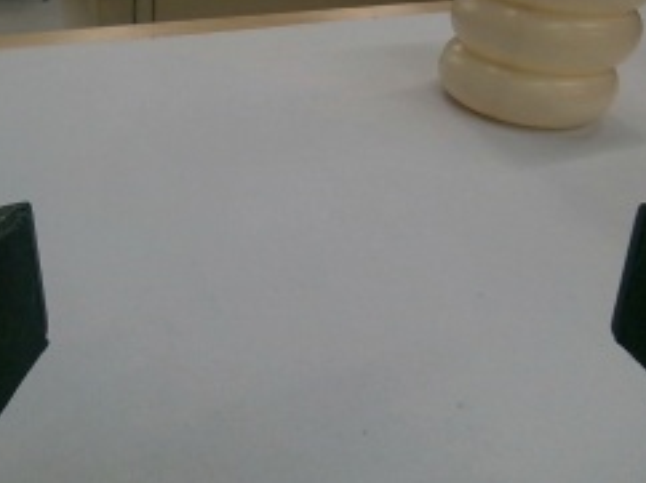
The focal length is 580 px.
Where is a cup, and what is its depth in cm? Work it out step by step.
Location: (556, 20)
Endpoints: (453, 5), (639, 40)
Size in the image = sqrt((639 - 453)**2 + (40 - 5)**2) = 189 px
Physical size ~ 10.1 cm
Distance from the camera = focal length * physical size / size in the image = 580 * 10.1 / 189 = 31.0 cm
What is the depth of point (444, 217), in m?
0.256
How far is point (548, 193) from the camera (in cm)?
27.7
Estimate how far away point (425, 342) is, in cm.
19.3
